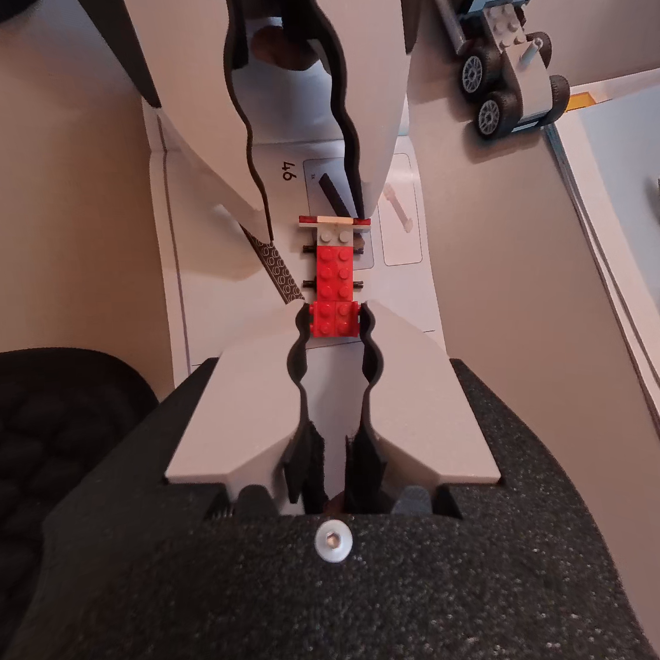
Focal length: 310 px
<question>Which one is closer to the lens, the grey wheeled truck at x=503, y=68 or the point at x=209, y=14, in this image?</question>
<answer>point at x=209, y=14</answer>
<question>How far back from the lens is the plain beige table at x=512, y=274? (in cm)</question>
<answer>15.6</answer>
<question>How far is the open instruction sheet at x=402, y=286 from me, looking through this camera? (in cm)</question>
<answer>15.2</answer>
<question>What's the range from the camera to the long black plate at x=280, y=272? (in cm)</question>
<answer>14.9</answer>
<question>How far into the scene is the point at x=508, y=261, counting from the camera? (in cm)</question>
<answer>15.7</answer>
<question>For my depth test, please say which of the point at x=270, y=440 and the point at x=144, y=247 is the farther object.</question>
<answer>point at x=144, y=247</answer>
